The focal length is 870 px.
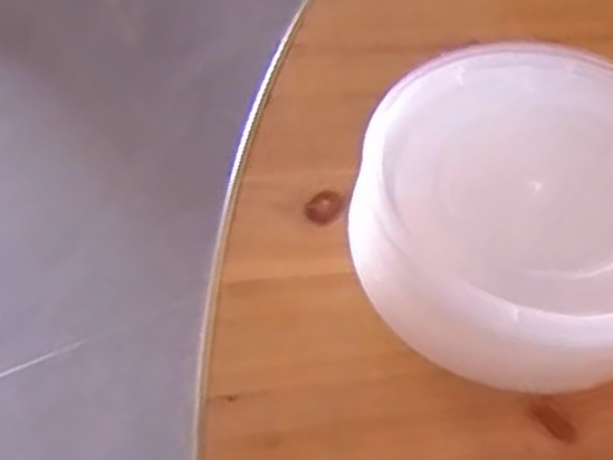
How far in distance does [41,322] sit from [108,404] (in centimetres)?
17.5

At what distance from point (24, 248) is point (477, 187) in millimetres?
1132

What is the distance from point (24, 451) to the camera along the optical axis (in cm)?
121.2

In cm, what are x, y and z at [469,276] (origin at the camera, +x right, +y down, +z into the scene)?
(7.2, 2.0, 38.1)

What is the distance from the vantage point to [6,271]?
4.532 feet

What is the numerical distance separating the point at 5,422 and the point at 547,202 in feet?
3.316

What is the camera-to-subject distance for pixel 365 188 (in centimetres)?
42.0

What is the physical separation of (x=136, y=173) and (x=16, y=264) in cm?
26.0

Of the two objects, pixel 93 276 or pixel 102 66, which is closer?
pixel 93 276

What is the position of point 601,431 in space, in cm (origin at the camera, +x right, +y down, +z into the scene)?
(13.7, 9.4, 40.1)

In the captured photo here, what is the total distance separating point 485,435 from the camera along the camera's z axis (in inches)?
15.64

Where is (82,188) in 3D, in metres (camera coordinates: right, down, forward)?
(-0.387, -0.073, 1.516)

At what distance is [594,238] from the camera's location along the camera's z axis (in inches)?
16.06

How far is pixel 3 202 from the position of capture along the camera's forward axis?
1.486m

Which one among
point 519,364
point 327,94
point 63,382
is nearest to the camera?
point 519,364

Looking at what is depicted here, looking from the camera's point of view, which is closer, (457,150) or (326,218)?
(457,150)

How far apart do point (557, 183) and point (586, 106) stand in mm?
50

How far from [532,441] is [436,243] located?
0.102 m

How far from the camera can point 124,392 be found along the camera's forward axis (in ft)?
4.078

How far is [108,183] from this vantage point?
4.982 feet

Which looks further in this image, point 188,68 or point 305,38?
point 188,68

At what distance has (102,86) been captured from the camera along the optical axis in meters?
1.681

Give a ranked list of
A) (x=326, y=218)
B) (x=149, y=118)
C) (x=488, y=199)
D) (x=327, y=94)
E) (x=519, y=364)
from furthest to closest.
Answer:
(x=149, y=118) > (x=327, y=94) > (x=326, y=218) > (x=488, y=199) > (x=519, y=364)
